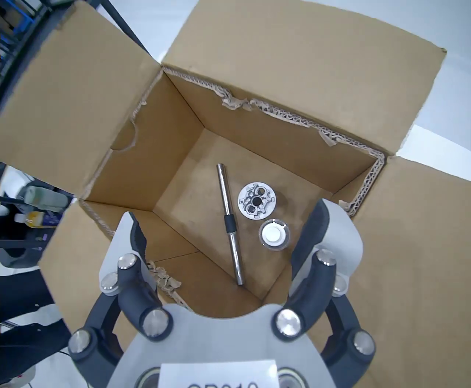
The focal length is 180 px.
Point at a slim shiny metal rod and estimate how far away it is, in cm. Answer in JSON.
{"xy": [229, 220], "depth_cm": 32.1}
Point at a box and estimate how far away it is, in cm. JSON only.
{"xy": [306, 99], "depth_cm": 17.8}
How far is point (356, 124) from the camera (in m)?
0.16
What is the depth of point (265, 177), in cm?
33.0
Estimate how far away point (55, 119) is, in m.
0.21
